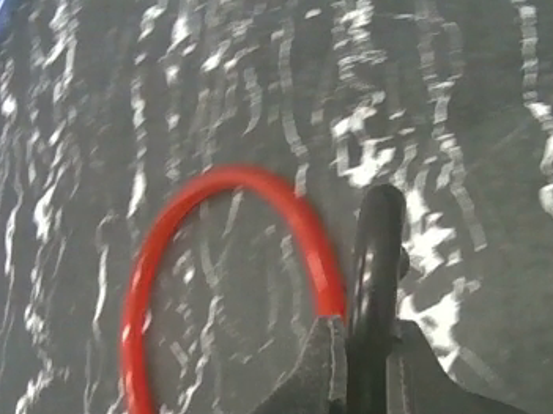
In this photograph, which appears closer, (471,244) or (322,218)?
(471,244)

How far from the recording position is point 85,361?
1.534ft

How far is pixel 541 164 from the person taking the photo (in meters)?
0.26

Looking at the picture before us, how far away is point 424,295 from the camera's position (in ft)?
0.93

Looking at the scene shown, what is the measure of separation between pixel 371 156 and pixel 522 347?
0.387 feet

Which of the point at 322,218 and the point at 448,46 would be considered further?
the point at 322,218

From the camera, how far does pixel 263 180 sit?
36.0cm

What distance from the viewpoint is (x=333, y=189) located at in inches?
13.24

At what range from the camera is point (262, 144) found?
15.03 inches

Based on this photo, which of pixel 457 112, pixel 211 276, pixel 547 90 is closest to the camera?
pixel 547 90

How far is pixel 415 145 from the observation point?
0.30 meters

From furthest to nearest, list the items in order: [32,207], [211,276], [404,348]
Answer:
[32,207]
[211,276]
[404,348]

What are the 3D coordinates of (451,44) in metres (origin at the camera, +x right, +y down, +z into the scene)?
(0.079, -0.073, 0.302)

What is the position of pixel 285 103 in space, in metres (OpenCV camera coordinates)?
(0.006, -0.055, 0.374)

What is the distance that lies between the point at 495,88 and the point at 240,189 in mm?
159

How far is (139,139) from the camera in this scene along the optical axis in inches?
18.66

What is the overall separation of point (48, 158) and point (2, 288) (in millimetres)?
111

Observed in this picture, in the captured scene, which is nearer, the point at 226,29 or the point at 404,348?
the point at 404,348

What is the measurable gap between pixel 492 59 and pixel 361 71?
0.241 feet

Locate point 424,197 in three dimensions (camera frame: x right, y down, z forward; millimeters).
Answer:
(65, -4, 295)

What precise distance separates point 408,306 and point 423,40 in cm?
12.3

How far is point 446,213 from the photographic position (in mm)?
285

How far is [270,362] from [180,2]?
25.7 centimetres
